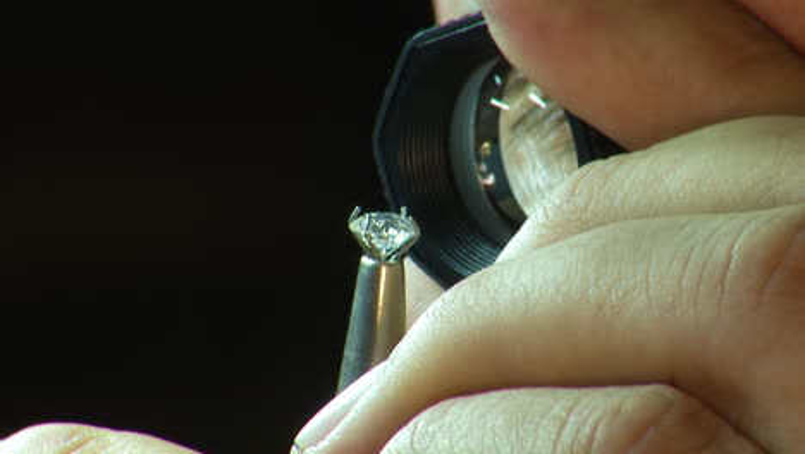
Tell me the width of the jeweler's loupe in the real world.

0.028 m.

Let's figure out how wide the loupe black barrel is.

0.027 m.

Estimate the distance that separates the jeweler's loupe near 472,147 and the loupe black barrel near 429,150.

0.007 m.

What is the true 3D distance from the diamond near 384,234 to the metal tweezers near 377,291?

0.006 m.

